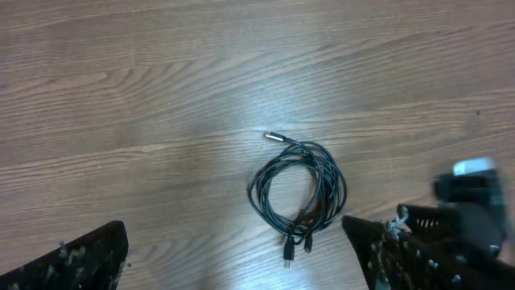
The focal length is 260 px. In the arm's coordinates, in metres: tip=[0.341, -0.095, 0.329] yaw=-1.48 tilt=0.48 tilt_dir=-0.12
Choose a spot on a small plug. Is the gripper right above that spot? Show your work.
Small plug: pixel (288, 254)
Going straight down, the gripper lands at: (234, 167)
Error right in the image ≈ 0.091 m
Error up in the image ≈ -0.146 m
Image right, in the arm's axes = (cos(yaw), sin(yaw)) = (cos(-1.48), sin(-1.48)) = (0.091, -0.996)
Image up, in the arm's axes = (-sin(yaw), cos(yaw)) = (0.996, 0.091)
Move = error right × image right + error up × image up = 0.091 × (0.091, -0.996) + (-0.146) × (0.996, 0.091) = (-0.137, -0.104) m
Goal = tip + move = (0.341, -0.095) + (-0.137, -0.104) = (0.204, -0.199) m
Length of the move = √((-0.137)² + (-0.104)²) = 0.172 m
Lined up (within 0.02 m)? 0.172 ≥ 0.02, so no
